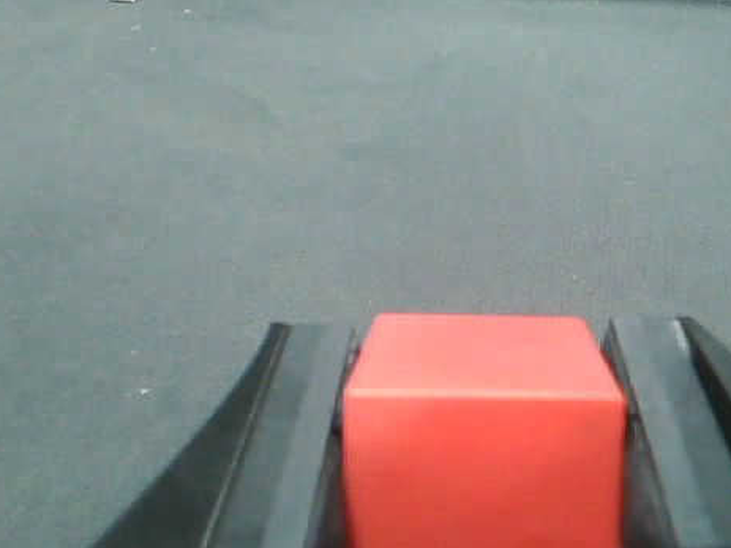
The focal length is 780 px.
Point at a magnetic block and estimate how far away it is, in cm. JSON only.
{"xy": [483, 422], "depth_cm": 9.5}
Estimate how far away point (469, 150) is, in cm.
68.7
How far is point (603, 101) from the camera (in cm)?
76.3
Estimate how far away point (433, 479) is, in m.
0.096
